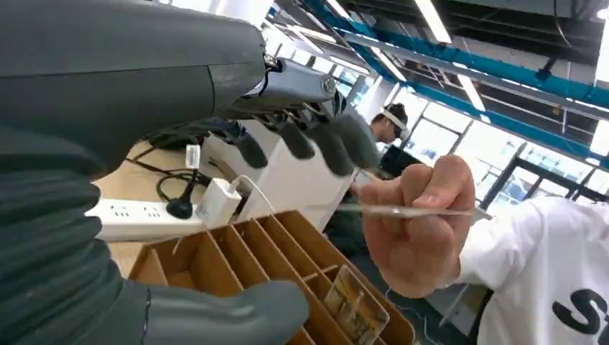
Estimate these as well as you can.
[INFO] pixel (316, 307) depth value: 26.9cm
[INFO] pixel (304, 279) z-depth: 29.2cm
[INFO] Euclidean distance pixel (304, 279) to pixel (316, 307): 3.1cm
